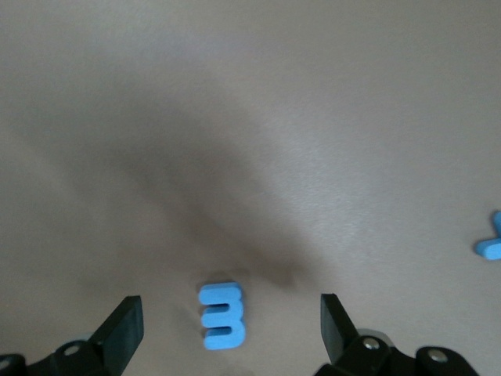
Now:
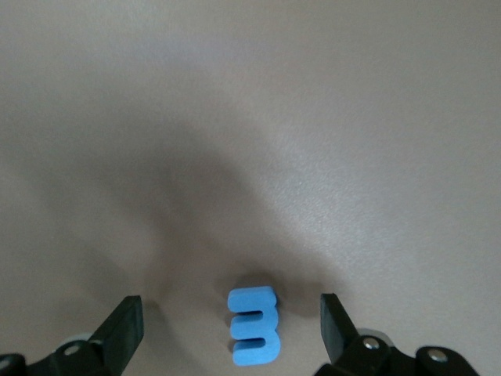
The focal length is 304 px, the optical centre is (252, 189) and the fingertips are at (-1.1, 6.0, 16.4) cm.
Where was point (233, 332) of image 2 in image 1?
[204, 321]
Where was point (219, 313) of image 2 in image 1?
[193, 304]
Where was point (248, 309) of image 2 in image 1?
[217, 302]
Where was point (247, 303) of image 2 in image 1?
[216, 297]
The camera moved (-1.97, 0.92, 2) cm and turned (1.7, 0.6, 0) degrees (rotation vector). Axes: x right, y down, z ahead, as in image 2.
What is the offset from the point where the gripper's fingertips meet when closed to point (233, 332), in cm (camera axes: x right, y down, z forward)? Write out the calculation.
Same point in image 1: (204, 321)
Lens distortion: small
Corrected for the turn = (204, 321) rotated by (-1.7, -0.6, 0) degrees = (200, 332)
Shift in x = 200 − 233 = -33 px
Pixels from centre = 200 − 252 = -52 px
Depth = (focal length × move right − pixels from centre × move ahead) / shift = (304 × (-1.97) − (-52) × 2) / (-33) = (-598.88 − (-104)) / (-33) = -494.88 / (-33) = 15.0 cm
Right of the camera = (x − centre x) × depth / focal length = (233 − 252) × 15.0 / 304 = -0.9 cm
Down from the camera = (y − centre y) × depth / focal length = (332 − 189) × 15.0 / 304 = 7.1 cm
From the fingertips = (right, down, depth) − fingertips = (-0.9, 7.1, 15.0) − (-1.1, 6.0, 16.4) = (0.2, 1.1, -1.4) cm
Would closing now pinch that exact spot? yes
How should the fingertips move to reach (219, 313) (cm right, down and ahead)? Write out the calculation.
Same point in image 1: (193, 304)
Lens distortion: small
Corrected for the turn = (193, 304) rotated by (-1.7, -0.6, 0) degrees = (189, 315)
Shift in x = 189 − 219 = -30 px
Pixels from centre = 189 − 252 = -63 px
Depth = (focal length × move right − pixels from centre × move ahead) / shift = (304 × (-1.97) − (-63) × 2) / (-30) = (-598.88 − (-126)) / (-30) = -472.88 / (-30) = 15.8 cm
Right of the camera = (x − centre x) × depth / focal length = (219 − 252) × 15.8 / 304 = -1.7 cm
Down from the camera = (y − centre y) × depth / focal length = (313 − 189) × 15.8 / 304 = 6.4 cm
From the fingertips = (right, down, depth) − fingertips = (-1.7, 6.4, 15.8) − (-1.1, 6.0, 16.4) = (-0.6, 0.4, -0.6) cm
Would closing now pinch that exact spot? yes
